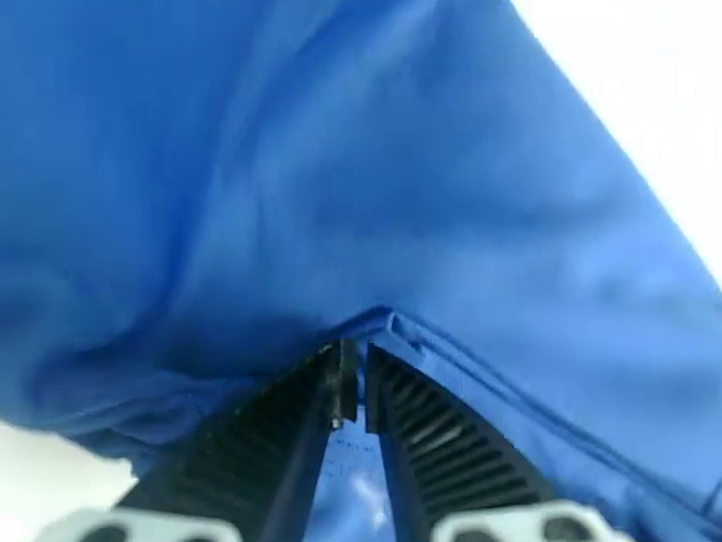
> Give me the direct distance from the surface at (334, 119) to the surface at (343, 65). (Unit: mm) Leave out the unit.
13
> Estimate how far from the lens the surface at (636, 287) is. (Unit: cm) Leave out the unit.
14.5
